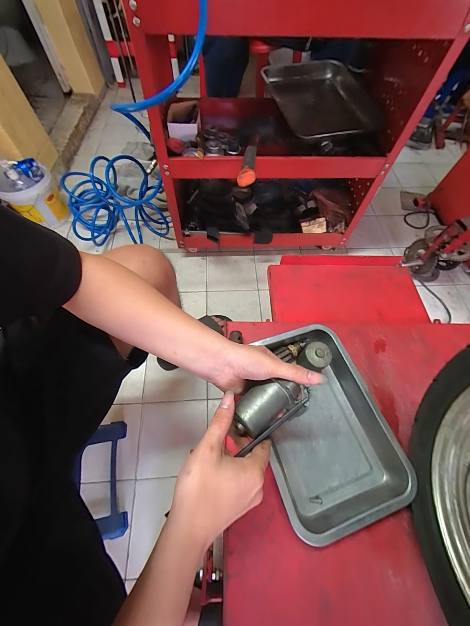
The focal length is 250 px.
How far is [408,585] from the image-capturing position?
1.215 feet

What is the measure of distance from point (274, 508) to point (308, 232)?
2.866 ft

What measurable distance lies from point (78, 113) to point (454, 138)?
7.095 feet

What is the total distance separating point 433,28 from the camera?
0.48 metres

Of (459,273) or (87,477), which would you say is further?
(459,273)

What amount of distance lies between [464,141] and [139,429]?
2135mm

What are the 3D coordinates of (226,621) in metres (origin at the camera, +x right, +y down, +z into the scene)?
(-0.012, 0.422, 0.348)

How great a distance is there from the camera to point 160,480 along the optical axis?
0.69 metres

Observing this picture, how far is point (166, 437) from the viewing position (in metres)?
0.75

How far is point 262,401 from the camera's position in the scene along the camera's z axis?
324mm

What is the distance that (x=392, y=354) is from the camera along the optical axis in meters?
0.53

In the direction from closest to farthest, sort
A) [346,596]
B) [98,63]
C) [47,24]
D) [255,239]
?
1. [346,596]
2. [255,239]
3. [47,24]
4. [98,63]

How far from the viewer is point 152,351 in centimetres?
33.4

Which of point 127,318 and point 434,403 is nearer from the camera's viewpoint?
point 127,318

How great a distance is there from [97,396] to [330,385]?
408 mm

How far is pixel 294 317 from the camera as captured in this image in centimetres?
56.8

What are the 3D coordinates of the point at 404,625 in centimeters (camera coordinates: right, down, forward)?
(23.1, 42.5, 34.7)

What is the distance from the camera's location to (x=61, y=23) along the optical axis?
4.340 ft

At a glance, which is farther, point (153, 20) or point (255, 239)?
point (255, 239)

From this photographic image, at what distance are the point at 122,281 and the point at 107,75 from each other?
2.16 m

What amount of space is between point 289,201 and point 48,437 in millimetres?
1058

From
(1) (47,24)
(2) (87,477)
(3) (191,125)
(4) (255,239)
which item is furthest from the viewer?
(1) (47,24)

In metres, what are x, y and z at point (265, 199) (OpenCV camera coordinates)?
(0.131, -0.489, 1.093)
